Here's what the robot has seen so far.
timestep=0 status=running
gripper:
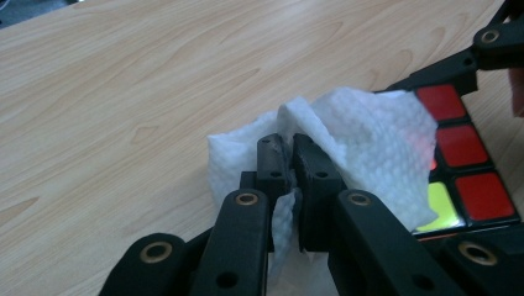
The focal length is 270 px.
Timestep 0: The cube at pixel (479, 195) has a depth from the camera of 8.7 cm.
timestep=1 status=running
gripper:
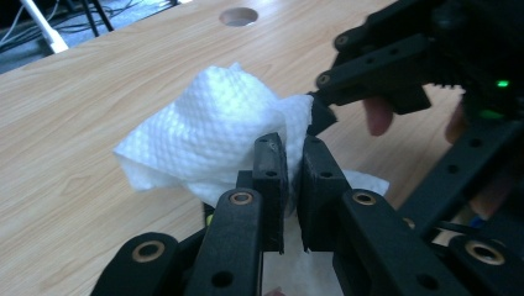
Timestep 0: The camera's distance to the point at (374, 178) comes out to 7.6 cm.
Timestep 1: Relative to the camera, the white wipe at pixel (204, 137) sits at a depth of 10.0 cm.
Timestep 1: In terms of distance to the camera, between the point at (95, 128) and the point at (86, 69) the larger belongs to the point at (86, 69).
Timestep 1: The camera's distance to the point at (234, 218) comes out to 6.2 cm.
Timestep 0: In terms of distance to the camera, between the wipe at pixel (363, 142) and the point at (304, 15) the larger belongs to the point at (304, 15).
